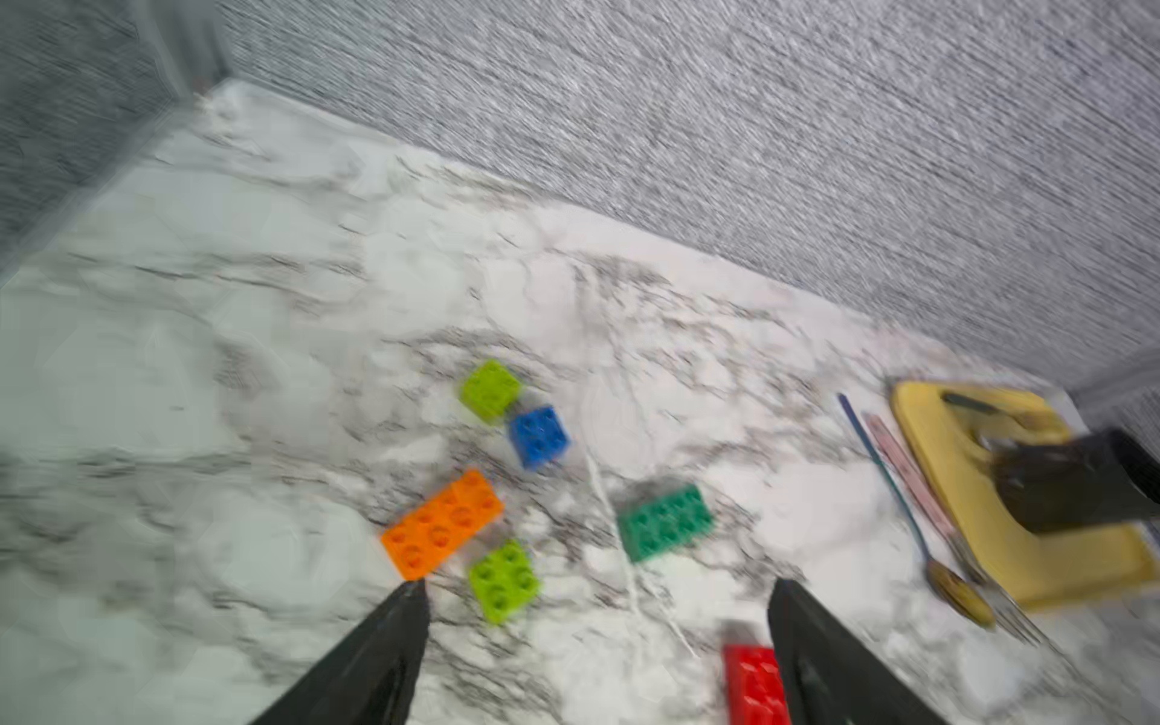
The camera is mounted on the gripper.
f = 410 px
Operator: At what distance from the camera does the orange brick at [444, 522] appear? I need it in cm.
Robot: About 23.8 centimetres.
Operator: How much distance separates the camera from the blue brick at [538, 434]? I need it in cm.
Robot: About 27.5 centimetres.
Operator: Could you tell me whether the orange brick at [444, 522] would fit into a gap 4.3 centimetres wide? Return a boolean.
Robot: True
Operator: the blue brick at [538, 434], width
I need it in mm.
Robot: About 33 millimetres.
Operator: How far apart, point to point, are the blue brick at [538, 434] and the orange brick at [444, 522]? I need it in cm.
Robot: About 7.6 centimetres.
